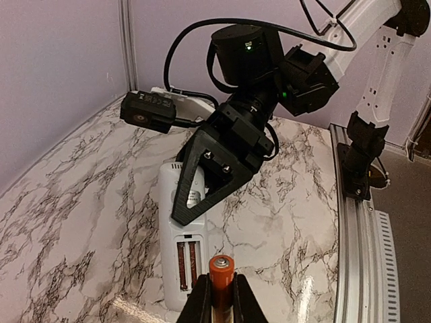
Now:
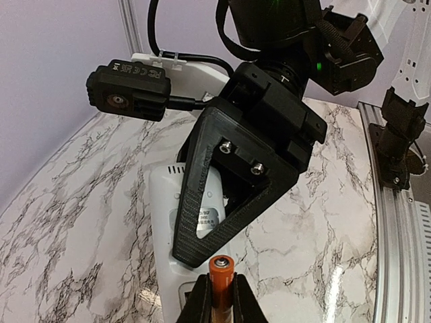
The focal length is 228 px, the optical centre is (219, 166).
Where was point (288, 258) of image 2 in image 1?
[259, 251]
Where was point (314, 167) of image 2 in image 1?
[285, 178]
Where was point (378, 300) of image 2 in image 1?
[339, 290]
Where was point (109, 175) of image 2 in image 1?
[102, 175]
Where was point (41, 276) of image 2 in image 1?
[34, 263]
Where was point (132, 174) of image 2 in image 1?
[123, 175]
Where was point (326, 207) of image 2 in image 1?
[294, 211]
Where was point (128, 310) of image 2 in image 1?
[118, 292]
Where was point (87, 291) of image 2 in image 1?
[80, 275]
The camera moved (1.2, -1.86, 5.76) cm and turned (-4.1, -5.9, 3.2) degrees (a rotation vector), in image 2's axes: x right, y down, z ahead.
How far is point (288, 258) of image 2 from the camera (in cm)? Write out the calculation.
Same point in image 1: (259, 251)
Lens distortion: too large to triangulate
Depth ≈ 28.0 cm
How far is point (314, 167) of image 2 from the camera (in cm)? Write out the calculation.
Same point in image 1: (285, 178)
Lens distortion: too large to triangulate
Depth ≈ 39.1 cm
